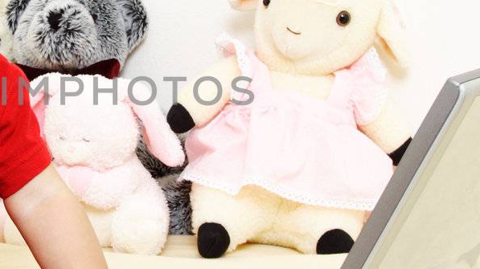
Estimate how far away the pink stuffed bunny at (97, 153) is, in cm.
152.1
